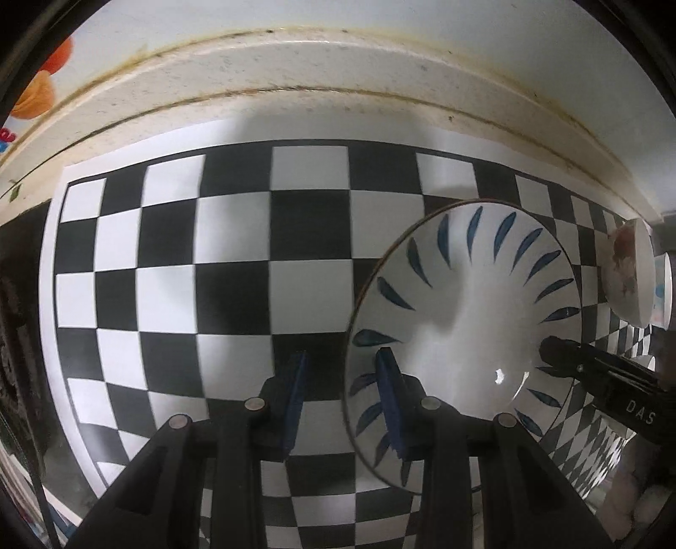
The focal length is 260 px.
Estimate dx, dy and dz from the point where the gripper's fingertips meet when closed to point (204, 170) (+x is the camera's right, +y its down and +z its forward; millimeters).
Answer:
(-89, -113, 12)

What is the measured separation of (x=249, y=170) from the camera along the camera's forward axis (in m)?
0.15

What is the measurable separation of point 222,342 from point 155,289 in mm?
59

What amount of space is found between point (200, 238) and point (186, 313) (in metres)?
0.05

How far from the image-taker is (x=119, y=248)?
134 mm

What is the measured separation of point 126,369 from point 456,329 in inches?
8.95

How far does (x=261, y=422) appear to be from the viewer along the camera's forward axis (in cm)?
7.0

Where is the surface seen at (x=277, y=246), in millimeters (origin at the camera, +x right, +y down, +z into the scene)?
(-36, -24, 148)

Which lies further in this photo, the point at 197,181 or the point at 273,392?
the point at 197,181

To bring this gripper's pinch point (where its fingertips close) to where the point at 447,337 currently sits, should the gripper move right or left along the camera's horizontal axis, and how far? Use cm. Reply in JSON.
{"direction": "right", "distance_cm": 6.5}

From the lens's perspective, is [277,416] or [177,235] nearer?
[277,416]

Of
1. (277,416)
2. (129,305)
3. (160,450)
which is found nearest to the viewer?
(160,450)

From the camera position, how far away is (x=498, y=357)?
14.2 centimetres

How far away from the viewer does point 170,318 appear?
0.14m

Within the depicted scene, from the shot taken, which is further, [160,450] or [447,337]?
[447,337]

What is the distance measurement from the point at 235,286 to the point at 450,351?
5.26 inches

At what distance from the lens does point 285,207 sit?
0.15 meters

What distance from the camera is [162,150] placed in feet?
0.46

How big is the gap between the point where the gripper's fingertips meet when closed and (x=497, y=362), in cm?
10.7

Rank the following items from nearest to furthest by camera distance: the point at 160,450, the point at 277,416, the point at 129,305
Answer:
the point at 160,450 < the point at 277,416 < the point at 129,305

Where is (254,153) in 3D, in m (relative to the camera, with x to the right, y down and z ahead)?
(-0.056, -0.088, 0.147)

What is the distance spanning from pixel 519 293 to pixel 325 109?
0.19 m

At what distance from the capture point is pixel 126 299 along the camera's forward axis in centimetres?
13.4

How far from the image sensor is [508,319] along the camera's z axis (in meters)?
0.14

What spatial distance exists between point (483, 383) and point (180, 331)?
0.647 feet

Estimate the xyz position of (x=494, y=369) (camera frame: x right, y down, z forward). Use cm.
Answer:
(10.3, 5.5, 14.1)
